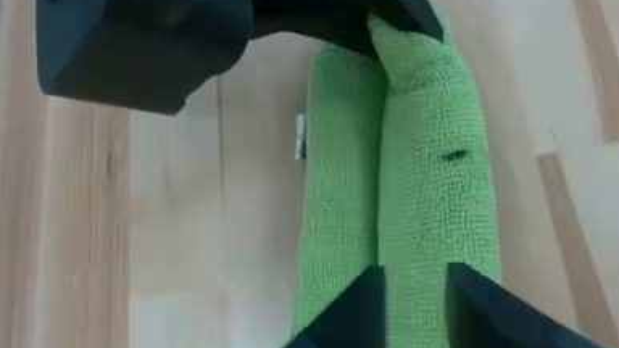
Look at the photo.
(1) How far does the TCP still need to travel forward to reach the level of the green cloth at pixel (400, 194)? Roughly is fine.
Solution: 3 inches
